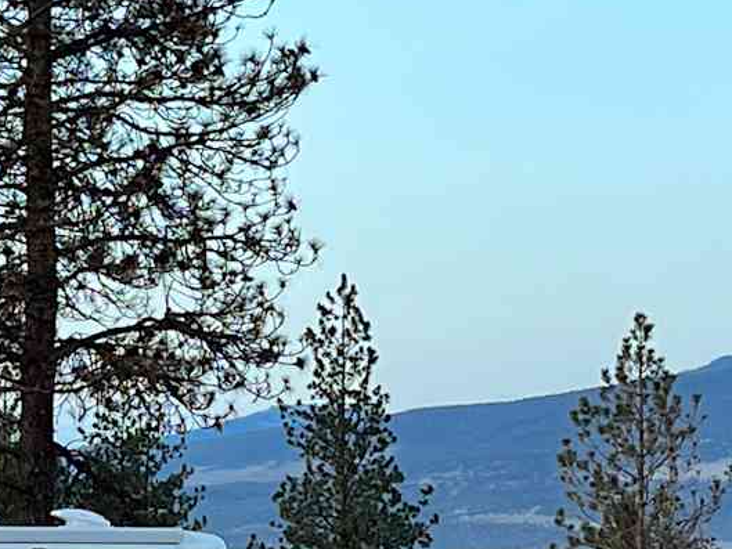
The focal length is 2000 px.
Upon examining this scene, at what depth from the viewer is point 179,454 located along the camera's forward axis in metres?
32.3

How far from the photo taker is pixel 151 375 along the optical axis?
2187 cm

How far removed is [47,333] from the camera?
21725mm

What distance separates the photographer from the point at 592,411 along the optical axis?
3658cm

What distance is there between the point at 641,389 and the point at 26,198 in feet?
58.2

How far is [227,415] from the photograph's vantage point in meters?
22.8

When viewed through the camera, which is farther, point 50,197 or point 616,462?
point 616,462

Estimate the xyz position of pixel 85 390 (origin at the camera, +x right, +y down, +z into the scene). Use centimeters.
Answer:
(-309, 128, 2199)

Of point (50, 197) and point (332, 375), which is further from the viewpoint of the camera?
point (332, 375)

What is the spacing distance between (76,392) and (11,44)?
3845 mm

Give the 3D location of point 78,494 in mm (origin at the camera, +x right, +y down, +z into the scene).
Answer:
(-4072, 3112, 28225)

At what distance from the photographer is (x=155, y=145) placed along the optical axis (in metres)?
21.9

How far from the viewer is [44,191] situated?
70.4ft

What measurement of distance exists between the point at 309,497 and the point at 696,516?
7290 mm

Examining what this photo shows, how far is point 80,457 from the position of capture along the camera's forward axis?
2349 cm

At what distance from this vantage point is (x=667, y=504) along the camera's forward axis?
3575 cm

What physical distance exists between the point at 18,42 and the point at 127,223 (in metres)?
2.28

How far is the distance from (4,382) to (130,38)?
160 inches

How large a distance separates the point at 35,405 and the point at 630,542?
16385 mm

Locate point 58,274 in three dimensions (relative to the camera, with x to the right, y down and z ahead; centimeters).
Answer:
(-331, 0, 2159)
